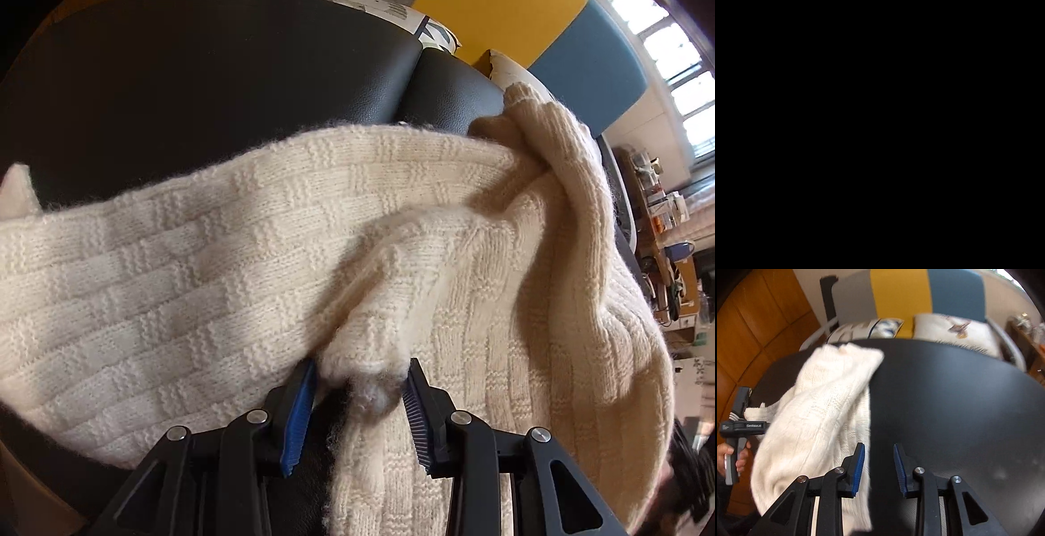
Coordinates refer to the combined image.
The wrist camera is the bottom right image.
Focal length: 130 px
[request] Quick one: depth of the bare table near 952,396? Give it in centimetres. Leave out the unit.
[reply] 20.0
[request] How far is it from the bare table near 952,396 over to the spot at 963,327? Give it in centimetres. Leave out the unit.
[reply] 53.6
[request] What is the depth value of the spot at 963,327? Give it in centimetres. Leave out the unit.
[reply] 41.8
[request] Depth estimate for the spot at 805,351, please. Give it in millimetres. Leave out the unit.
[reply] 487
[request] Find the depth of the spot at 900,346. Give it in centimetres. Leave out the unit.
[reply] 30.9
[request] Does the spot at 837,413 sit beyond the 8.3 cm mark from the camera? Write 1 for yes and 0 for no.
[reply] 1
